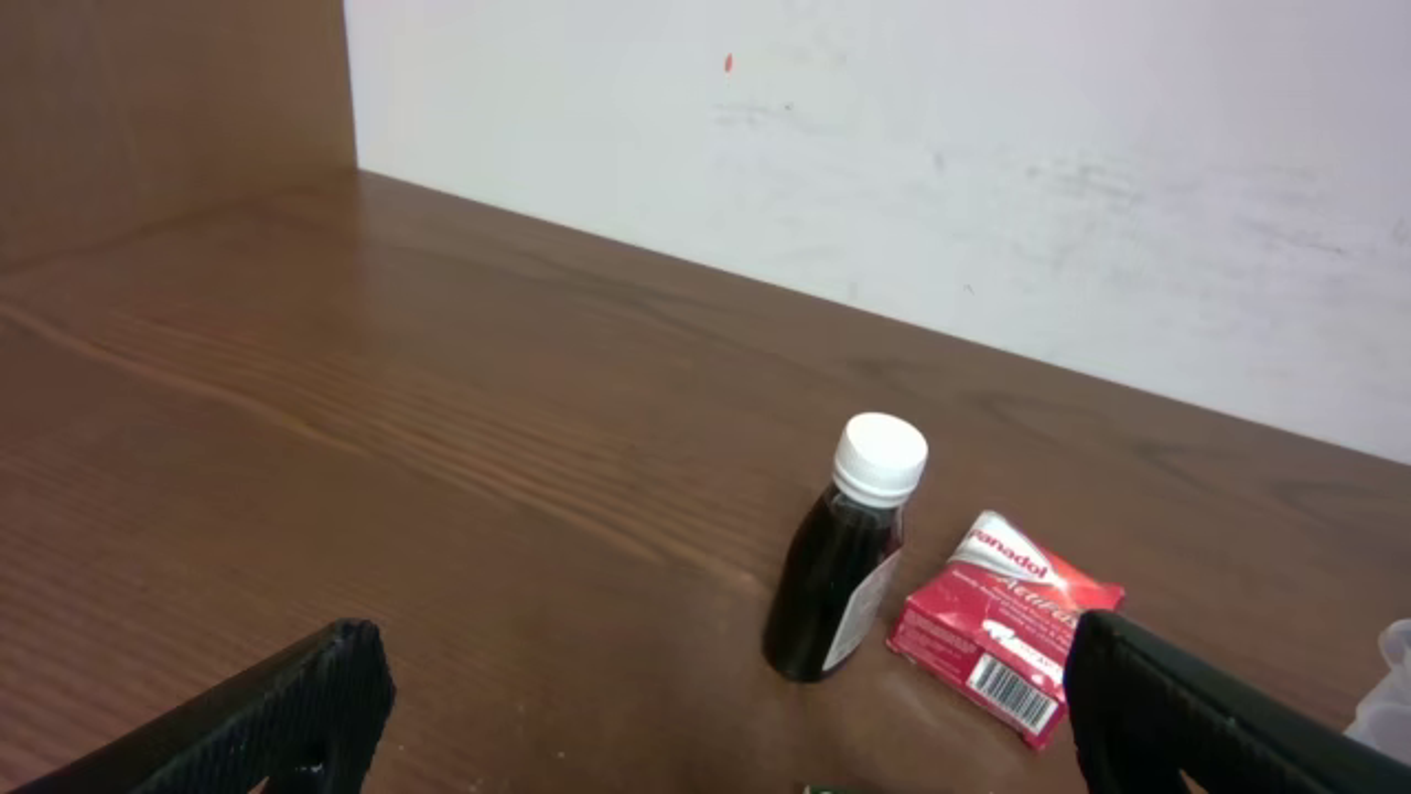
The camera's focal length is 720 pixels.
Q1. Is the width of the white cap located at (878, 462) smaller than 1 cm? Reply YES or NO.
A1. NO.

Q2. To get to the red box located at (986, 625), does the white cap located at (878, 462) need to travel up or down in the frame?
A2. Down.

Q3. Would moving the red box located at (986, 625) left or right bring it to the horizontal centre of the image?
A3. Left.

